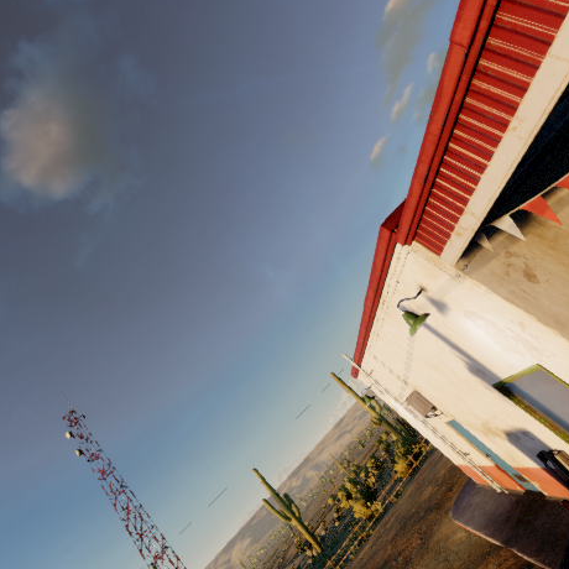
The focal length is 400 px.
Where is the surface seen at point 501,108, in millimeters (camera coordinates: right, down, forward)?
(1679, -1382, 3038)

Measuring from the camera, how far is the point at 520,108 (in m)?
2.92

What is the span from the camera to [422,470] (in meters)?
25.3

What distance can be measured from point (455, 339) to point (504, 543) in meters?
6.04

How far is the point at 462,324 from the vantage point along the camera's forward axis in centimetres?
624

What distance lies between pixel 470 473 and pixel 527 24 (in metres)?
14.0

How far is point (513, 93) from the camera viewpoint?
2.88 metres

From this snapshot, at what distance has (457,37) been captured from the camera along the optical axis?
8.87ft

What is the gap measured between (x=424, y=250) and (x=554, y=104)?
2.73 m

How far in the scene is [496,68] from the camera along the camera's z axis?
9.24 ft

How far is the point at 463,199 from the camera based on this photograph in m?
4.13

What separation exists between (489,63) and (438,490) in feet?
60.4

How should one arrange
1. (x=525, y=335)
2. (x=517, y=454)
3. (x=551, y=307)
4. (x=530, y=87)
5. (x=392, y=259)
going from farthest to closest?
(x=517, y=454), (x=392, y=259), (x=525, y=335), (x=551, y=307), (x=530, y=87)

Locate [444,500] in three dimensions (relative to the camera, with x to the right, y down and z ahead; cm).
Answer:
(585, 773, 1595)

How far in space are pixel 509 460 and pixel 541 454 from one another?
2.21 m

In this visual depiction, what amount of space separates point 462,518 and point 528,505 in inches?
144

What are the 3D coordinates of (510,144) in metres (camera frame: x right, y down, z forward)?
(1.82, -1.16, 3.22)

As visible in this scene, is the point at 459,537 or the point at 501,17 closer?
the point at 501,17

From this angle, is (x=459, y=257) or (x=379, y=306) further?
(x=379, y=306)

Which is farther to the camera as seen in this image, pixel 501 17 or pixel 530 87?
pixel 530 87

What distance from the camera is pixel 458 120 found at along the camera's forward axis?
340 cm

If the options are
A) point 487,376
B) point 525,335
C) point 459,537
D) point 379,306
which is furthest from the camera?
point 459,537

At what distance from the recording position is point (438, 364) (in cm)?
826
